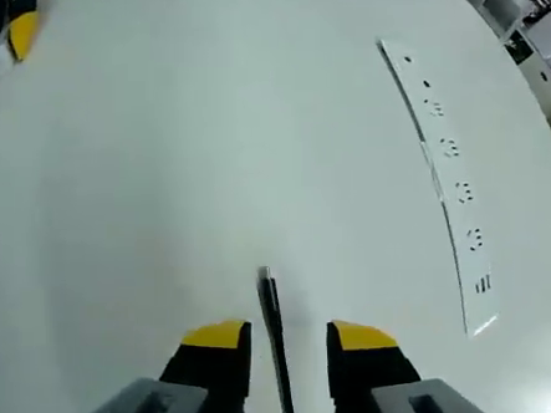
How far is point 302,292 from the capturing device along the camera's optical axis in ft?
0.472

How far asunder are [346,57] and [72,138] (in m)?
0.232

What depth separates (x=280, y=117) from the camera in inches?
6.74

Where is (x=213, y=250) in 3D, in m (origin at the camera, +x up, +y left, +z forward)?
(-0.024, 0.034, 0.140)

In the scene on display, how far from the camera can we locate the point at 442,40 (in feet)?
0.929

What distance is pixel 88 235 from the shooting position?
125mm

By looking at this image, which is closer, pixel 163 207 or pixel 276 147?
pixel 163 207

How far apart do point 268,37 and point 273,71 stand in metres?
0.043

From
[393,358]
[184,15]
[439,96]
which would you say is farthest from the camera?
[439,96]

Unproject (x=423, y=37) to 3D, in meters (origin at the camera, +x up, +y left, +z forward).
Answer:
(0.236, -0.201, 0.265)

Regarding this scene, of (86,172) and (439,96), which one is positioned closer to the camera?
(86,172)

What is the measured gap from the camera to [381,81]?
0.208 m

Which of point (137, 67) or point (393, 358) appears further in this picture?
point (137, 67)

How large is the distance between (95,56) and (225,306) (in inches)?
8.64

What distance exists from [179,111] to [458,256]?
0.784 feet

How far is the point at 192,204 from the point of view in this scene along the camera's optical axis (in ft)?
0.471

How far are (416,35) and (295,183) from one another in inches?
11.65

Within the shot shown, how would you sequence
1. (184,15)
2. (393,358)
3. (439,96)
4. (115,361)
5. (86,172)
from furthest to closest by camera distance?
(439,96), (184,15), (86,172), (115,361), (393,358)

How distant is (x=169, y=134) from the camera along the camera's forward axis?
0.151 m

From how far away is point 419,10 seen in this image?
301mm

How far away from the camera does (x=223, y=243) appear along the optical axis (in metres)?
0.142

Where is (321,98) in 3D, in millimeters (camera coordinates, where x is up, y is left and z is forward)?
(81, -34, 184)

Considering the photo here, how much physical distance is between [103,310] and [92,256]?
0.102 feet
